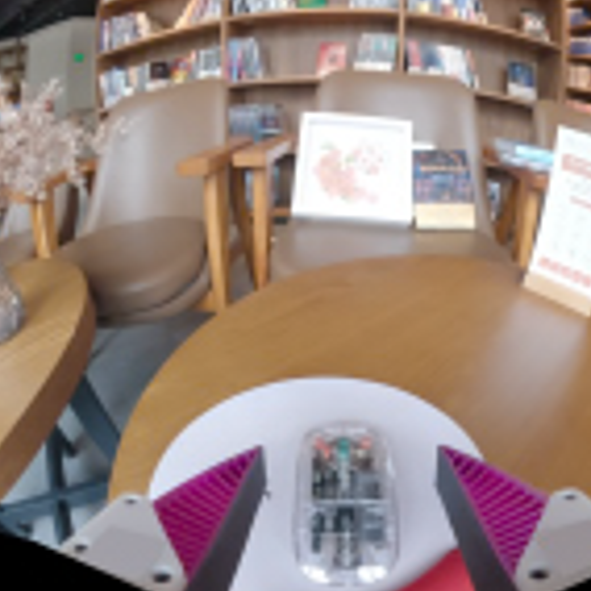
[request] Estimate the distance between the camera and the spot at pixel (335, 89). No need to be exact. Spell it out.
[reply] Ninety-two centimetres.
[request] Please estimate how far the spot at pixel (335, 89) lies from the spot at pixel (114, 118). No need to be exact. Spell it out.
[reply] Seventy-two centimetres.
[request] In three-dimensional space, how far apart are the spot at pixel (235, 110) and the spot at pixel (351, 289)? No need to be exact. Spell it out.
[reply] One hundred seventy-three centimetres.
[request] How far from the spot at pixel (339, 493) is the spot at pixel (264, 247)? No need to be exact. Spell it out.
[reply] Seventy centimetres.
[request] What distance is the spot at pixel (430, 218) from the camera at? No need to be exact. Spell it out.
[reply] Eighty-five centimetres.
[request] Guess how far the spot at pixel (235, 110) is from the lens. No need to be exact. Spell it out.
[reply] One hundred seventy-eight centimetres.
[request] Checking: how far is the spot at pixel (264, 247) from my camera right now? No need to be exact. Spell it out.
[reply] Eighty-four centimetres.
